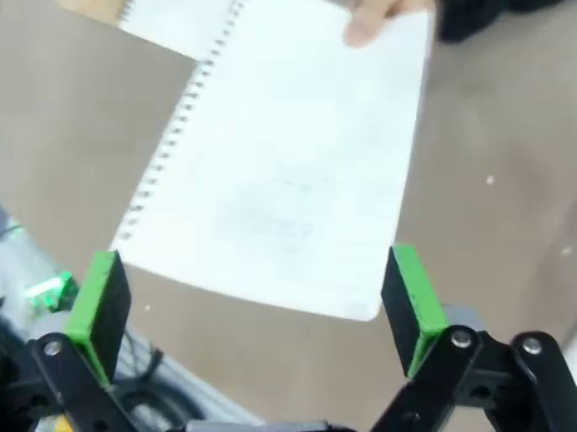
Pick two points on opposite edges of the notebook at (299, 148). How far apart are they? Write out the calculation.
True size: about 13.4 cm
Opposite edges: (171, 119), (406, 172)
Apparent size = sqrt((406 - 171)^2 + (172 - 119)^2) = 241 px
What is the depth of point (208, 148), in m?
0.24
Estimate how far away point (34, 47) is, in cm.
59.1
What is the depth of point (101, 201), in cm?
54.9
